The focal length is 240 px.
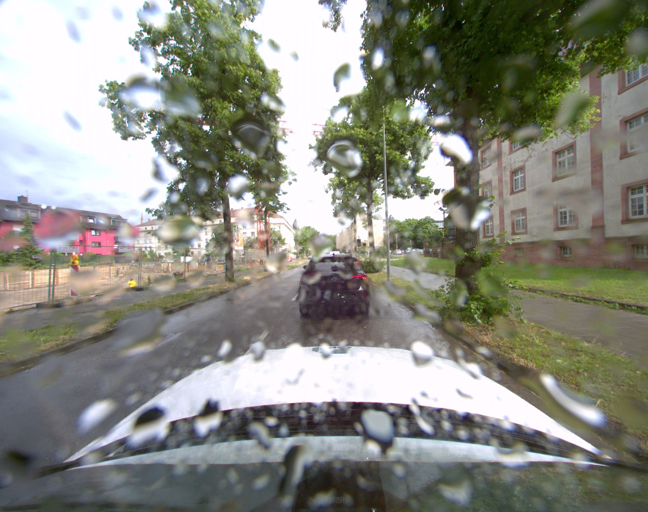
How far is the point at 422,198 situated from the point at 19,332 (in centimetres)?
1889

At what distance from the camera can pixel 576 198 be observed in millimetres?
14867

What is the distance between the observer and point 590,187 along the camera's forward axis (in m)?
14.1

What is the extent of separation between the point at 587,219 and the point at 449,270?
15.6 metres

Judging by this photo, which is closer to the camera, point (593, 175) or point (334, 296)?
point (334, 296)

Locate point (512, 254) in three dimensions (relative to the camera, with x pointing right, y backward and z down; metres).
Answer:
(15.36, -20.26, 0.01)

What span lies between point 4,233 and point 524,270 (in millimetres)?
75196

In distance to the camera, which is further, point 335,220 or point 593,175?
point 335,220

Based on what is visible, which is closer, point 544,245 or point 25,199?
point 544,245

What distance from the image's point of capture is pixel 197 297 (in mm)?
8804

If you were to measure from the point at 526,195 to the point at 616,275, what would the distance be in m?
12.0

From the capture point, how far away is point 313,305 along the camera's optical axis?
17.9ft

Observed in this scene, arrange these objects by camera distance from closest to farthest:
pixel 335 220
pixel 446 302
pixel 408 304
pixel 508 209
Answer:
pixel 446 302 < pixel 408 304 < pixel 508 209 < pixel 335 220

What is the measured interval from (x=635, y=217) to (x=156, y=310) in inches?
838

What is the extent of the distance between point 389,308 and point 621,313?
15.1ft

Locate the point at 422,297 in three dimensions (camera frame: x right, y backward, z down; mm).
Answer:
(2874, -7428, 1284)

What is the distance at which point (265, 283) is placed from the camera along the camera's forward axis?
14020 millimetres

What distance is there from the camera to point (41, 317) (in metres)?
6.23

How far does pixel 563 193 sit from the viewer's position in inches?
617

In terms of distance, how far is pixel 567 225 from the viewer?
616 inches

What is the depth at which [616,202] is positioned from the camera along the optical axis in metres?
12.8

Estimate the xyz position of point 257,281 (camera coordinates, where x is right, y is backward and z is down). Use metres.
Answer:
(-4.58, -15.72, 1.71)

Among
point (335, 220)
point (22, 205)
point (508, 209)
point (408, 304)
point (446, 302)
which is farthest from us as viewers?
point (22, 205)
